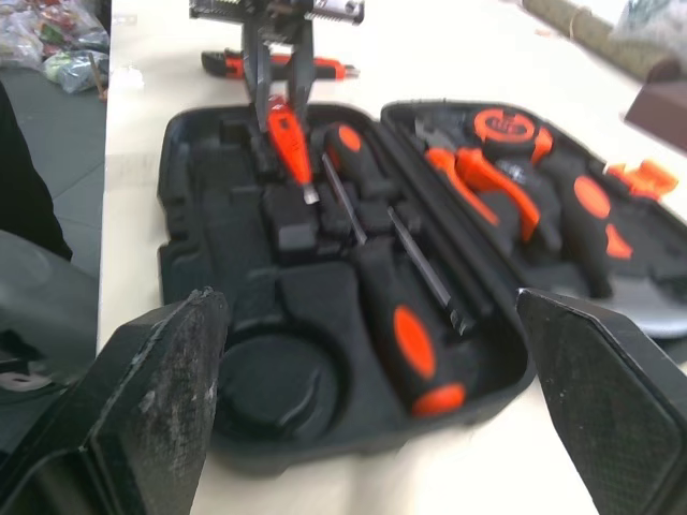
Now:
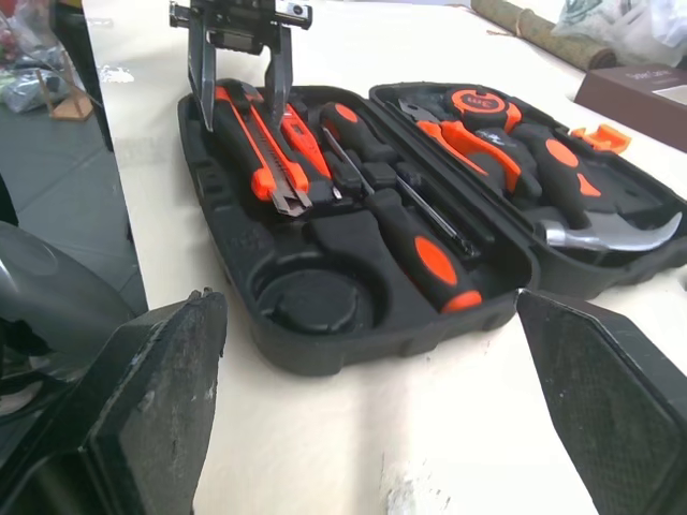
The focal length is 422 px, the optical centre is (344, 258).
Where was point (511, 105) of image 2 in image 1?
[542, 132]
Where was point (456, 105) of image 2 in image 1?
[477, 131]
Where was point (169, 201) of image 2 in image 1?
[145, 233]
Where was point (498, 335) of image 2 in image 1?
[483, 427]
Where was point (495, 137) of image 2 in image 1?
[517, 172]
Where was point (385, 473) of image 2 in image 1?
out of view
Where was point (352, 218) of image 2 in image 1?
[329, 276]
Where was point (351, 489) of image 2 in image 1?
out of view
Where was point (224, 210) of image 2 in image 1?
[186, 262]
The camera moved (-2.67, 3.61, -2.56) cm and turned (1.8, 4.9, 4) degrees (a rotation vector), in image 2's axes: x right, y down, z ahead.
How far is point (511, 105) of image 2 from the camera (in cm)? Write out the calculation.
Same point in image 1: (542, 132)
Lens distortion: small
Corrected for the turn = (542, 132) rotated by (-1.8, -4.9, -4) degrees = (490, 139)
Shift in y = 139 − 105 = 34 px
Pixels from centre = 139 − 258 = -119 px
Depth = (focal length × move down − pixels from centre × move ahead) ÷ shift = (422 × 3.61 − (-119) × (-2.56)) ÷ 34 = (1523.42 − 304.64) ÷ 34 = 1218.78 ÷ 34 = 35.8 cm
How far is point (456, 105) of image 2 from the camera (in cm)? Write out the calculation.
Same point in image 1: (477, 131)
Lens distortion: small
Corrected for the turn = (477, 131) rotated by (-1.8, -4.9, -4) degrees = (429, 140)
Shift in y = 140 − 105 = 35 px
Pixels from centre = 140 − 258 = -118 px
Depth = (focal length × move down − pixels from centre × move ahead) ÷ shift = (422 × 3.61 − (-118) × (-2.56)) ÷ 35 = (1523.42 − 302.08) ÷ 35 = 1221.34 ÷ 35 = 34.9 cm
